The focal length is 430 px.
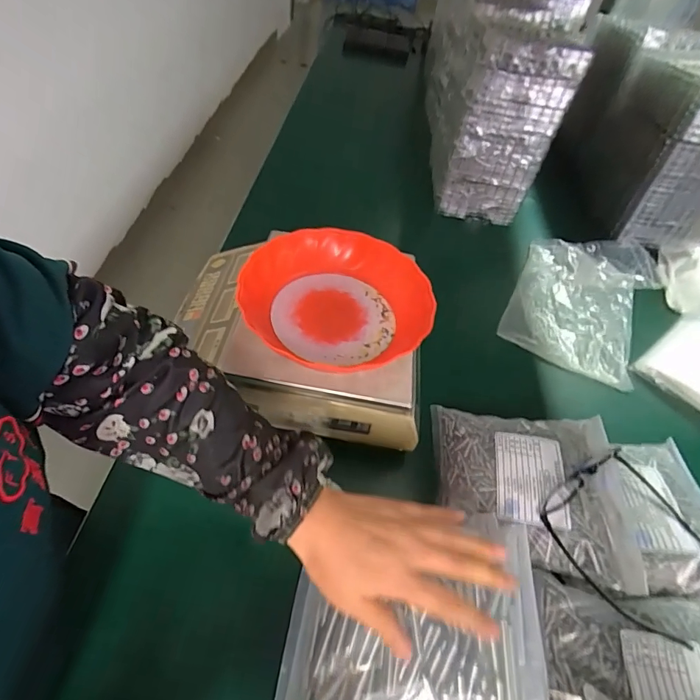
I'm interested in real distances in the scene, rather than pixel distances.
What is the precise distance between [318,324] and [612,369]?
481mm

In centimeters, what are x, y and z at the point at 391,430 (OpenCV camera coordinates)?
(4.4, 8.8, 48.3)

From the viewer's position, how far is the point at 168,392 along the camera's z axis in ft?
0.95

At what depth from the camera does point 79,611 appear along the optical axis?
37.1cm

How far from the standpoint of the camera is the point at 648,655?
397mm

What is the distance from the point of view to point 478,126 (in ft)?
2.54

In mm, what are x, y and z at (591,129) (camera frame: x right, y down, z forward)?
(584, -539, 1059)

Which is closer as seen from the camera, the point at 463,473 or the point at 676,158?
the point at 463,473

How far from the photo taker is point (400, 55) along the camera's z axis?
59.40 inches

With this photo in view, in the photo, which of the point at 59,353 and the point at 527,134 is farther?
the point at 527,134

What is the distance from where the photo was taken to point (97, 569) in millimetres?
389

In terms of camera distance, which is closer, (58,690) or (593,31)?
(58,690)

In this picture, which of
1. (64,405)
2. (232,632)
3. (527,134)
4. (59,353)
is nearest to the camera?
(59,353)

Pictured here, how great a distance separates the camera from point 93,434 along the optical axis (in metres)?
0.31

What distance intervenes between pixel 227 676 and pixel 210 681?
16mm

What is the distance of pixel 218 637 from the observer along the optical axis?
416 mm

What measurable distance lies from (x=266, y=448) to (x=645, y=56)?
1.13 m

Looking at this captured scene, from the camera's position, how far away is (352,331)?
48.7 centimetres

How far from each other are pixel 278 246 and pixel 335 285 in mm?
91

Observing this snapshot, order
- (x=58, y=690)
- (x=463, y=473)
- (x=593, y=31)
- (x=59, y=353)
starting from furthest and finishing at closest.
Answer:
1. (x=593, y=31)
2. (x=463, y=473)
3. (x=58, y=690)
4. (x=59, y=353)

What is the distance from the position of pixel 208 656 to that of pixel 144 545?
0.12 m

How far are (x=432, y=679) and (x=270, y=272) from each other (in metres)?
0.39

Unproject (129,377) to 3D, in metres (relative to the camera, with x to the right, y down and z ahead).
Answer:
(-0.152, 0.018, 0.288)
